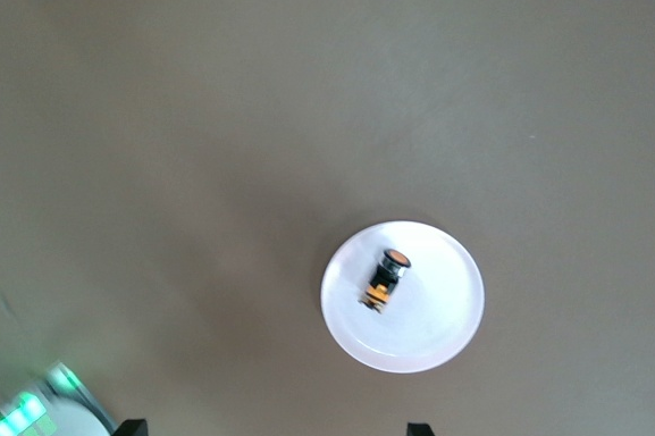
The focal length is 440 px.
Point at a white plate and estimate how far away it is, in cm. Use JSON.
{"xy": [429, 319], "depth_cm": 52.7}
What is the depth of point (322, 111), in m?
0.49
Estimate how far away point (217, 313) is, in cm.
57.3
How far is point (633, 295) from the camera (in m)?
0.49
